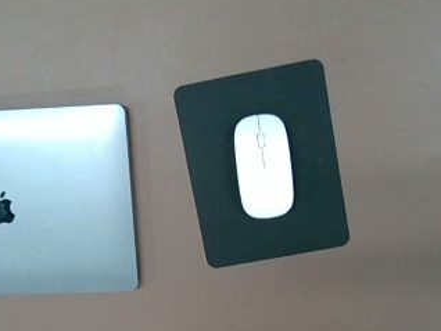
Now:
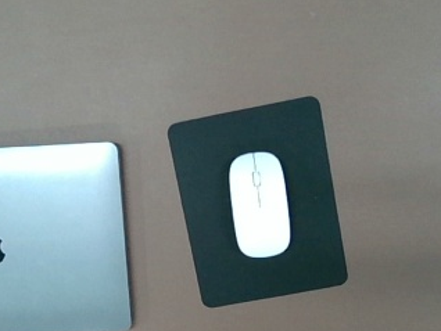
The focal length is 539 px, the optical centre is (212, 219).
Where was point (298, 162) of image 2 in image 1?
[302, 125]
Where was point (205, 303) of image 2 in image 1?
[210, 264]
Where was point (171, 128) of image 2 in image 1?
[177, 90]
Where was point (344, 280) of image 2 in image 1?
[346, 241]
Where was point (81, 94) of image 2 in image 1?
[88, 57]
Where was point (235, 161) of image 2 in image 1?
[239, 123]
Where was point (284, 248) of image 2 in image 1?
[287, 209]
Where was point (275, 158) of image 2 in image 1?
[279, 120]
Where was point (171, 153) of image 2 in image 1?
[177, 115]
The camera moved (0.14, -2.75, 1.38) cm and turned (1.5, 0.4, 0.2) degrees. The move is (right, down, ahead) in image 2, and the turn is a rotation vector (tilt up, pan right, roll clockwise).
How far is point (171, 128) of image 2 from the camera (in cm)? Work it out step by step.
Same point in image 1: (177, 90)
Lens distortion: small
Corrected for the turn = (177, 90) rotated by (-1.5, -0.4, -0.2) degrees = (173, 105)
Disparity in y = 105 - 128 = -23 px
Pixels from centre = 105 - 219 = -114 px
Depth = (focal length × move down - pixels from centre × move ahead) / disparity = (539 × (-2.75) - (-114) × 1.38) / (-23) = (-1482.25 - (-157.32)) / (-23) = -1324.93 / (-23) = 57.6 cm
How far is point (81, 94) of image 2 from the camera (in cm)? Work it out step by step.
Same point in image 1: (88, 57)
Lens distortion: small
Corrected for the turn = (88, 57) rotated by (-1.5, -0.4, -0.2) degrees = (84, 72)
Disparity in y = 72 - 94 = -22 px
Pixels from centre = 72 - 219 = -147 px
Depth = (focal length × move down - pixels from centre × move ahead) / disparity = (539 × (-2.75) - (-147) × 1.38) / (-22) = (-1482.25 - (-202.86)) / (-22) = -1279.39 / (-22) = 58.2 cm
